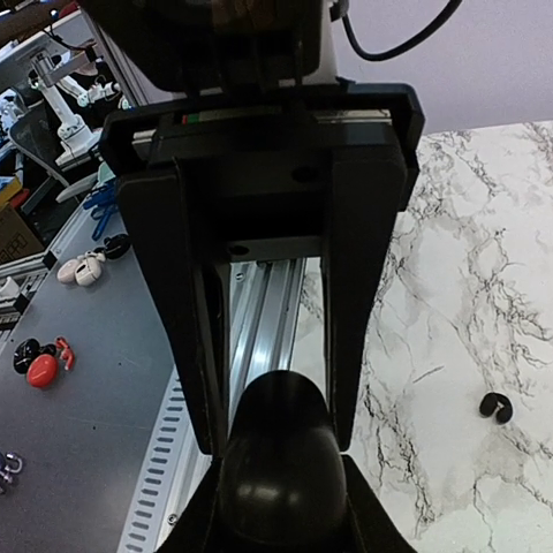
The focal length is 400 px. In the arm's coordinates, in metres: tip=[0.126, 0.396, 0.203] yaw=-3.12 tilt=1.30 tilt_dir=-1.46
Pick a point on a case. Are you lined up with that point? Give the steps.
Case: pixel (280, 462)
Where the gripper would land if it went straight down: (283, 475)
Offset right in the image ~ 0.009 m
Offset up in the image ~ -0.008 m, ignoring height (the point only appears above the landing spot because of the viewpoint)
Image right, in the arm's axes = (cos(yaw), sin(yaw)) = (cos(-3.12), sin(-3.12)) = (-1.000, -0.022)
Image up, in the arm's axes = (-sin(yaw), cos(yaw)) = (0.022, -1.000)
Move = offset right * image right + offset up * image up = 0.009 * (-1.000, -0.022) + (-0.008) * (0.022, -1.000) = (-0.009, 0.008) m
New position = tip + move = (0.126, 0.396) + (-0.009, 0.008) = (0.117, 0.404) m
Length of the move = sqrt((-0.009)**2 + 0.008**2) = 0.012 m
Lined up (within 0.02 m)? 0.012 < 0.02, so yes
